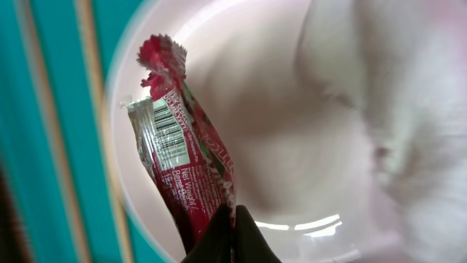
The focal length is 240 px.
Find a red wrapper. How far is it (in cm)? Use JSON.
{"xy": [192, 171], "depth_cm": 9.0}
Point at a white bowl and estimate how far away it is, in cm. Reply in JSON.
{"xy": [294, 137], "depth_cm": 12.2}
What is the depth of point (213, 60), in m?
0.123
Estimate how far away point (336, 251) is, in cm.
12.5
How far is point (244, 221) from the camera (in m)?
0.076
